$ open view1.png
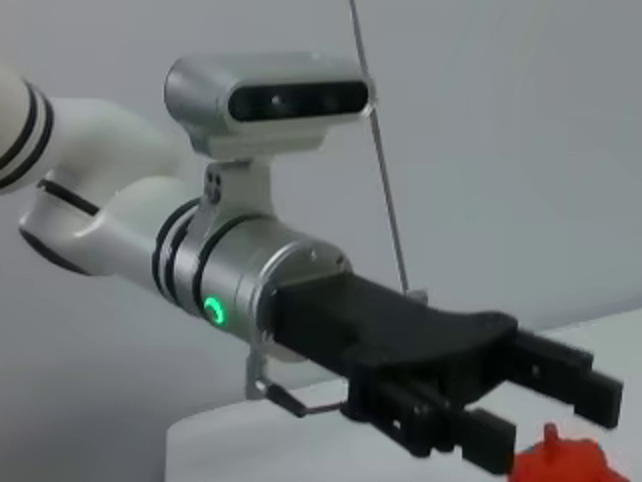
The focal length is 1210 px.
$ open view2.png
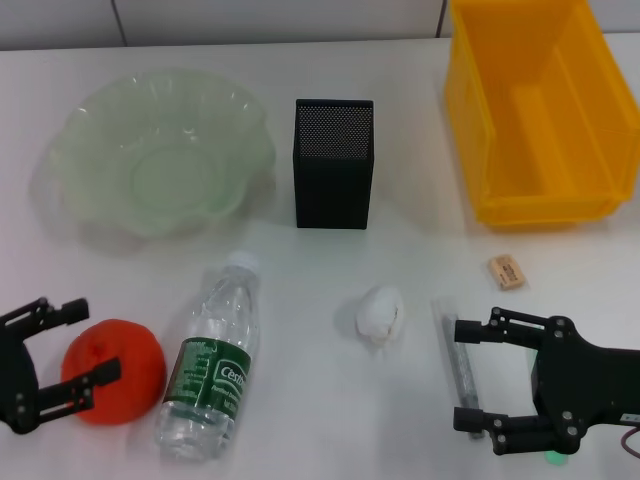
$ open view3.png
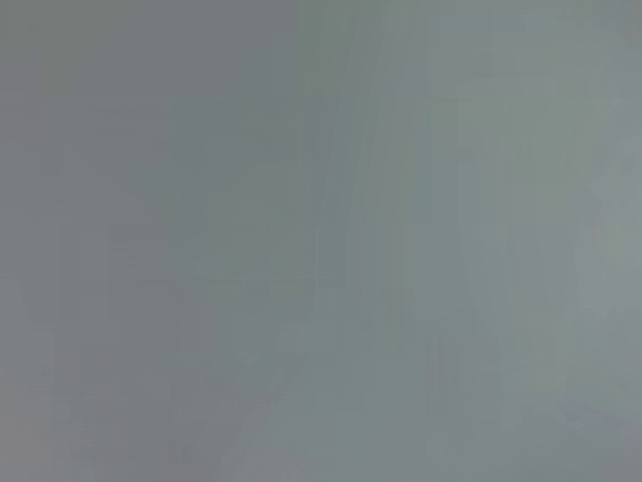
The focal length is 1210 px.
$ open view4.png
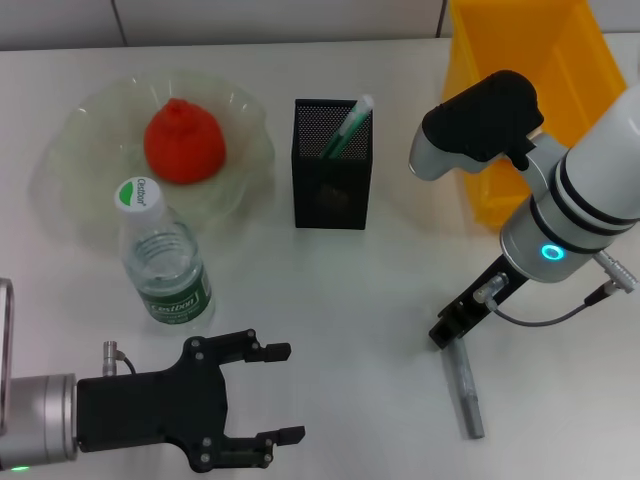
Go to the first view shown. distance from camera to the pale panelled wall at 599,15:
0.90 m
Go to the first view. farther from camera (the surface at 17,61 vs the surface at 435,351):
The surface at 17,61
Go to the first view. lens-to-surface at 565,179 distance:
0.92 m
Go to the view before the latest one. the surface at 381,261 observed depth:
0.21 m
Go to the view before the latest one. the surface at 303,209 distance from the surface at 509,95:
0.04 m
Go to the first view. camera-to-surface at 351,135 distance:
0.89 m
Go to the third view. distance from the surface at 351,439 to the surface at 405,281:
0.03 m
